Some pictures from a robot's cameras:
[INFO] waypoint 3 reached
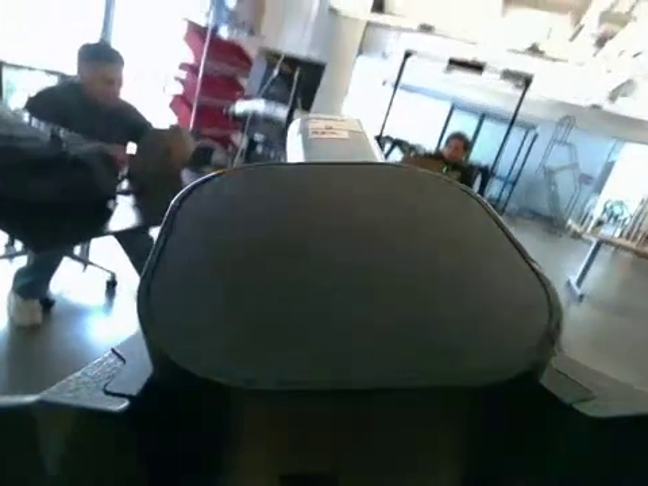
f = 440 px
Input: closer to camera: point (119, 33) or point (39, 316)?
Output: point (39, 316)
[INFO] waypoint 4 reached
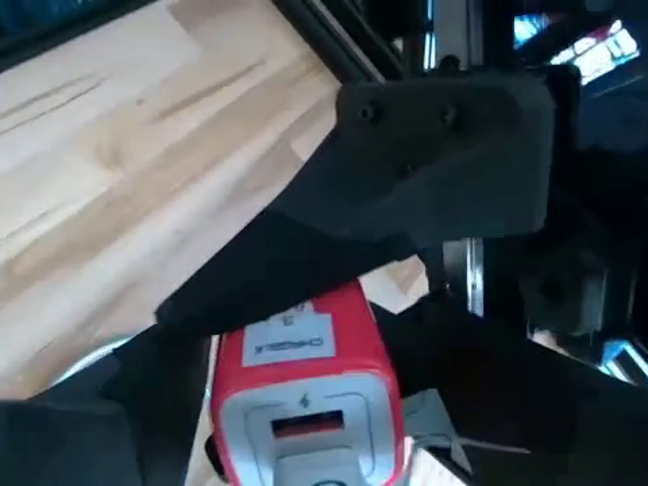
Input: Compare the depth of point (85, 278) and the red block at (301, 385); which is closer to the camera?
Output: the red block at (301, 385)
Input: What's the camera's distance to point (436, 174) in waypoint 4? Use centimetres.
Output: around 8 cm
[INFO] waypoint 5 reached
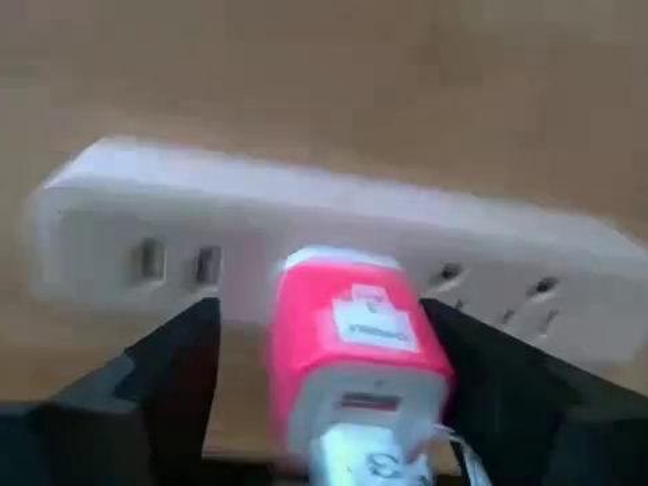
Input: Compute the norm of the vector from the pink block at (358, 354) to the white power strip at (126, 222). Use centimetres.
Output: around 6 cm
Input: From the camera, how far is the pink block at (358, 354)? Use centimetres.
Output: around 7 cm
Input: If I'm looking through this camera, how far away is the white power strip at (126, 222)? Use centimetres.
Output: around 10 cm
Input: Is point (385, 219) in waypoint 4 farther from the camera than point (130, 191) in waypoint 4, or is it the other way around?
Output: point (130, 191) in waypoint 4
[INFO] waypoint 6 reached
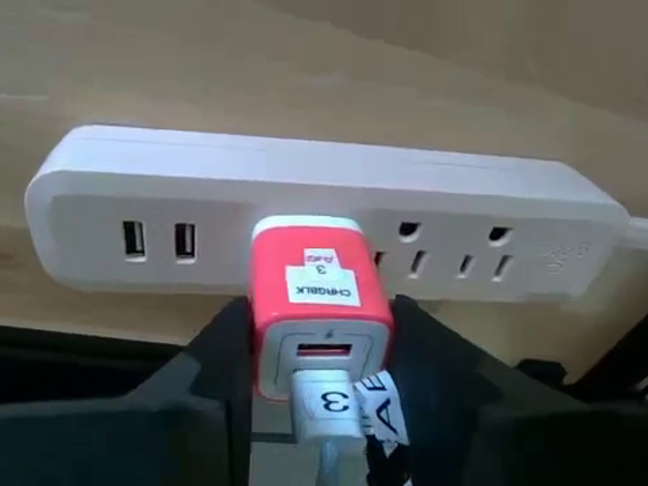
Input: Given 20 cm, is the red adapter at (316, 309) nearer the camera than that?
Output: yes
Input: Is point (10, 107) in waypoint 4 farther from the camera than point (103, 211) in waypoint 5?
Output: yes
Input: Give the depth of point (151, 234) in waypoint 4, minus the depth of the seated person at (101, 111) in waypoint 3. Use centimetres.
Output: -144 cm
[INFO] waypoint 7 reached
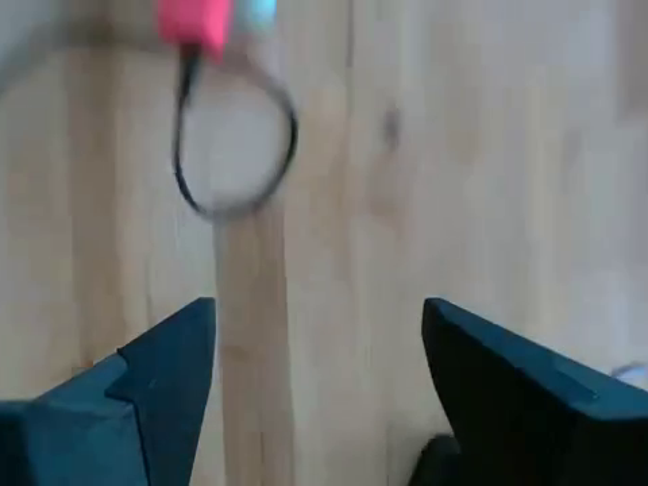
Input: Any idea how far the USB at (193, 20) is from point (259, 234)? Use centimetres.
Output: around 12 cm
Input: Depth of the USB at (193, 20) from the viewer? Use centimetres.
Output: around 21 cm
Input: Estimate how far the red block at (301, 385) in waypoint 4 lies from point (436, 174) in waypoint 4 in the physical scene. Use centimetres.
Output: around 5 cm
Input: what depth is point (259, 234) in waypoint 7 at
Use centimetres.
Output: around 27 cm
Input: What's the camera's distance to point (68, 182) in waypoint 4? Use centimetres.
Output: around 26 cm
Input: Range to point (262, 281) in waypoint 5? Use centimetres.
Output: around 10 cm
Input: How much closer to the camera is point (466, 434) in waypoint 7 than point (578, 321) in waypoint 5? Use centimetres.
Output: 4 cm
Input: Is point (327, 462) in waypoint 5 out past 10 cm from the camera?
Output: no
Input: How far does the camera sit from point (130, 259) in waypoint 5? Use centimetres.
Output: around 10 cm
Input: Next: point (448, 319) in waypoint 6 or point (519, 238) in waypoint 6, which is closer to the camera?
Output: point (519, 238) in waypoint 6
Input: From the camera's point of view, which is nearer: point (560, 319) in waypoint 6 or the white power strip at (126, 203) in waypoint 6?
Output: the white power strip at (126, 203) in waypoint 6
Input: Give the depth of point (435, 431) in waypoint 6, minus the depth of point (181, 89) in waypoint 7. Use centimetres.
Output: -19 cm
